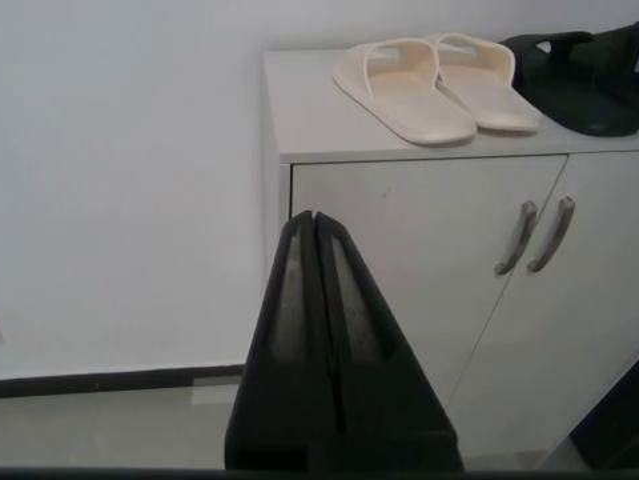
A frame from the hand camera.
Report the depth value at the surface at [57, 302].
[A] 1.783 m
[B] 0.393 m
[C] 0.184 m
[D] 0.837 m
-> [D]
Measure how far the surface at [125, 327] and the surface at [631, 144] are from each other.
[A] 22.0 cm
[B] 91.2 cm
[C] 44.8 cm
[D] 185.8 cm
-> [B]
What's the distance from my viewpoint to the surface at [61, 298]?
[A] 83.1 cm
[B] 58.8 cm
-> [A]
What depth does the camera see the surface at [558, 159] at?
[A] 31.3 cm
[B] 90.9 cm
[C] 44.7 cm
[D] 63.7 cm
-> [C]
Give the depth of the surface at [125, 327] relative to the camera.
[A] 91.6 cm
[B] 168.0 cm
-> [A]
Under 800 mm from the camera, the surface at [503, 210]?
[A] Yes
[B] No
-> [A]
